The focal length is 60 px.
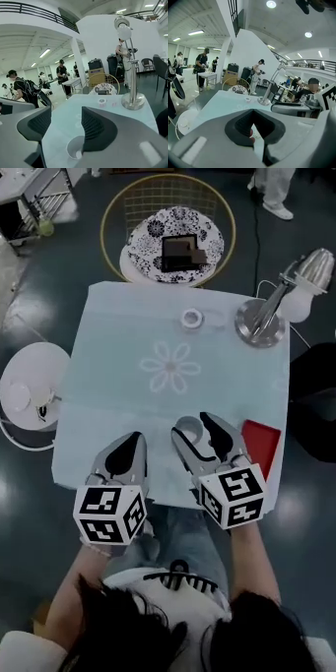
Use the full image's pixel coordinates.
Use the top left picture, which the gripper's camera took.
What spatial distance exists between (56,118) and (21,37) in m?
2.690

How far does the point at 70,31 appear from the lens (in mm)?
2085

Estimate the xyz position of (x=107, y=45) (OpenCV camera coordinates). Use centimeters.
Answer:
(115.4, -170.5, 243.2)

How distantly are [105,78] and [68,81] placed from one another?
4.513 ft

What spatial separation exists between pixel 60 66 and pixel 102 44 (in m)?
2.193

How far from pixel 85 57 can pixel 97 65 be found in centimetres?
295.0

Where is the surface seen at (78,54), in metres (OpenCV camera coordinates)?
(-0.189, -1.309, 2.451)

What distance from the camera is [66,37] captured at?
207.3 centimetres

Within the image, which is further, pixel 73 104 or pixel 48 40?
pixel 48 40

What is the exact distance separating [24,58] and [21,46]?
1.386m

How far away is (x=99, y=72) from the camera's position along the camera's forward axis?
228.6 cm

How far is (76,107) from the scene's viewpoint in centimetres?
43.9

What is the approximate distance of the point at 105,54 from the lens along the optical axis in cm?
261.7

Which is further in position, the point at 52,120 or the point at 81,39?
the point at 81,39

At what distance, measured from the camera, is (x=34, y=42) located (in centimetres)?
142.8

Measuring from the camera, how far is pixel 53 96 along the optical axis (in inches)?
121.56

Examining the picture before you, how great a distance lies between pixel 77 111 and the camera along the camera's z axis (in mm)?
396

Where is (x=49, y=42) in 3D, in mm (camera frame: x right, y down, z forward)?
(-1616, -2098, 2250)

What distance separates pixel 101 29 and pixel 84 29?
0.931 m

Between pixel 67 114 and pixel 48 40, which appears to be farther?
pixel 48 40

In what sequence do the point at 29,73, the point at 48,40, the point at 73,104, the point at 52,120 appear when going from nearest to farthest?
the point at 52,120, the point at 73,104, the point at 48,40, the point at 29,73

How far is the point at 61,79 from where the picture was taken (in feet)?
7.357

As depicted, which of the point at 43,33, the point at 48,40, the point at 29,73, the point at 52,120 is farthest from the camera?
the point at 29,73
